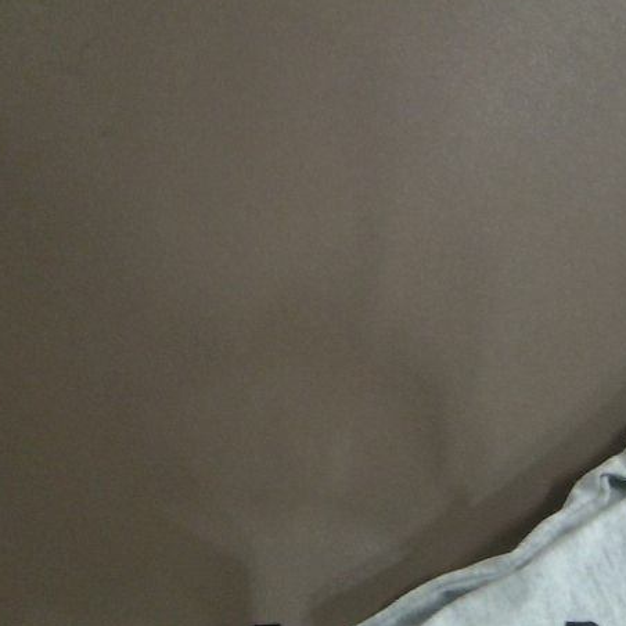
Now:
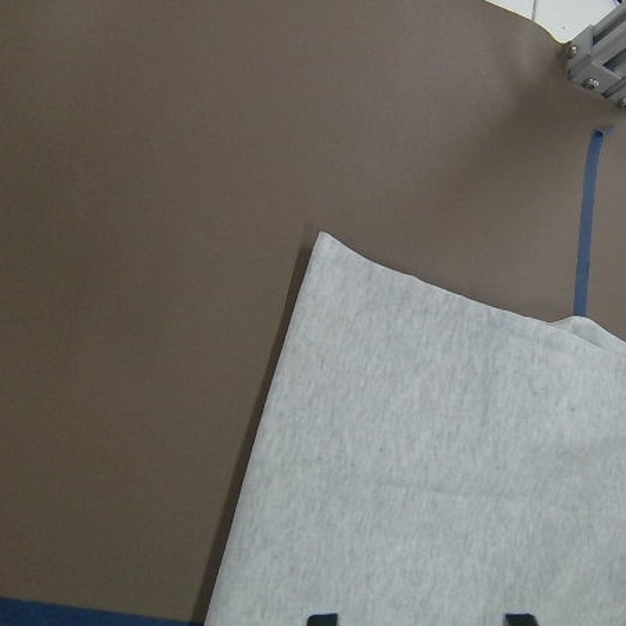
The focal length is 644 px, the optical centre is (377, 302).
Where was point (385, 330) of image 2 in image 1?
out of view
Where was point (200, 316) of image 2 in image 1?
out of view
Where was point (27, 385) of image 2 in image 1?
out of view
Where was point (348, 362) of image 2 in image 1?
out of view
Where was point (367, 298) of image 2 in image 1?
out of view
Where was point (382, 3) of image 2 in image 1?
out of view
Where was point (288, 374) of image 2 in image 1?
out of view
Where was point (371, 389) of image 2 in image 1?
out of view
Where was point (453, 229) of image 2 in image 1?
out of view
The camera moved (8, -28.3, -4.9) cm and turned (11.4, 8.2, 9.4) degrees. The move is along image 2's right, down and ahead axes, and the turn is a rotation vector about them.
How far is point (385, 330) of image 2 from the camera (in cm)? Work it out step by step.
Same point in image 1: out of view, so can't triangulate
Depth ≈ 34.3 cm
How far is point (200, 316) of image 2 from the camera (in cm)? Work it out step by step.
Same point in image 1: out of view, so can't triangulate
Depth ≈ 30.4 cm
